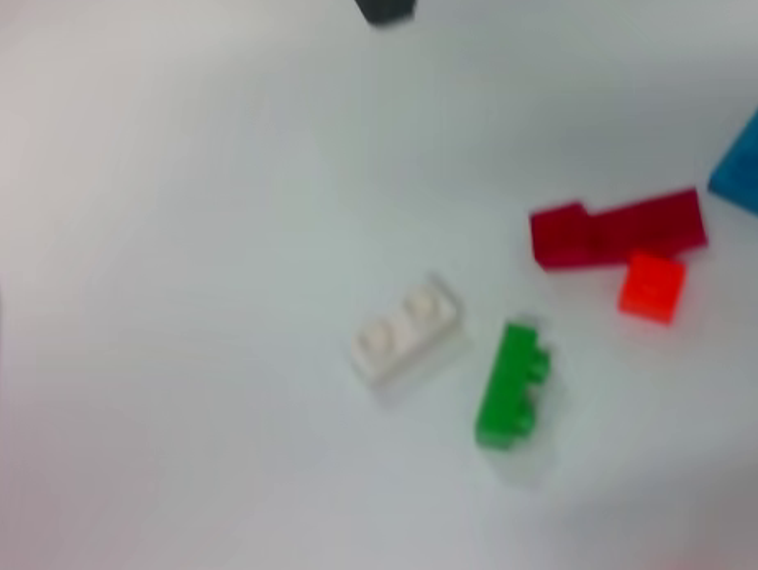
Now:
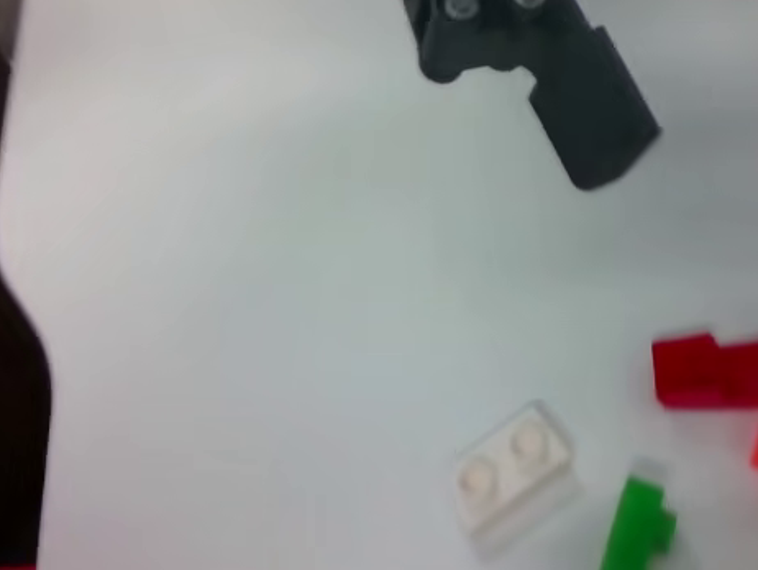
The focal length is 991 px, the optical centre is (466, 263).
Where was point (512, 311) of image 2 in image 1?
[408, 199]
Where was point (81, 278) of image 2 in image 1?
[16, 196]
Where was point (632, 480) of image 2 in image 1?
[510, 324]
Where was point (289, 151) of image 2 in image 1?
[203, 75]
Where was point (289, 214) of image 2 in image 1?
[205, 129]
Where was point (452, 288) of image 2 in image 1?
[353, 183]
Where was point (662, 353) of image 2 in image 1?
[538, 223]
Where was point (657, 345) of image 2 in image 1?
[533, 217]
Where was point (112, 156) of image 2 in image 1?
[41, 89]
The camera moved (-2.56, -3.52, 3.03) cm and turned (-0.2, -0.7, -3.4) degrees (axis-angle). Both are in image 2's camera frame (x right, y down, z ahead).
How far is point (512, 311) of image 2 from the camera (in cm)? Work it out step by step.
In image 1: (408, 199)
Lens distortion: small
Corrected for the turn = (408, 199) rotated by (0.2, 0.7, 3.4) degrees = (424, 193)
Parallax in y = 193 - 311 = -118 px
Pixels from centre = 193 - 263 = -70 px
Depth = (focal length * move down - pixels from centre * move ahead) / parallax = (991 * (-3.52) - (-70) * 3.03) / (-118) = (-3488.32 - (-212.1)) / (-118) = -3276.22 / (-118) = 27.8 cm
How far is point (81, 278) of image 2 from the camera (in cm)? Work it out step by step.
In image 1: (16, 196)
Lens distortion: small
Corrected for the turn = (16, 196) rotated by (0.2, 0.7, 3.4) degrees = (35, 167)
Parallax in y = 167 - 278 = -111 px
Pixels from centre = 167 - 263 = -96 px
Depth = (focal length * move down - pixels from centre * move ahead) / parallax = (991 * (-3.52) - (-96) * 3.03) / (-111) = (-3488.32 - (-290.88)) / (-111) = -3197.44 / (-111) = 28.8 cm
